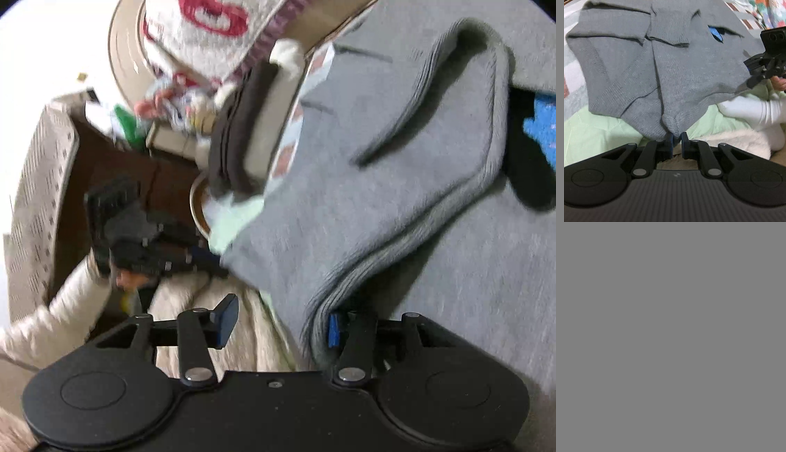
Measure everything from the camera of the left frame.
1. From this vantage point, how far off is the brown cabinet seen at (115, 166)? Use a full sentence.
The camera's distance to the brown cabinet seen at (115, 166) comes out to 71.4 cm.
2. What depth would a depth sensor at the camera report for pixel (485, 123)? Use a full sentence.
In this image, the depth of pixel (485, 123) is roughly 11.2 cm.
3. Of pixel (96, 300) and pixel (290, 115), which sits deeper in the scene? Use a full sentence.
Between pixel (290, 115) and pixel (96, 300), the one that lies farther from the camera is pixel (290, 115).
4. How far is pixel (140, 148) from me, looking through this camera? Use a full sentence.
The z-distance from the camera to pixel (140, 148) is 93.1 cm.
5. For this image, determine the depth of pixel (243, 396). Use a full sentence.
The picture puts pixel (243, 396) at a depth of 5.2 cm.
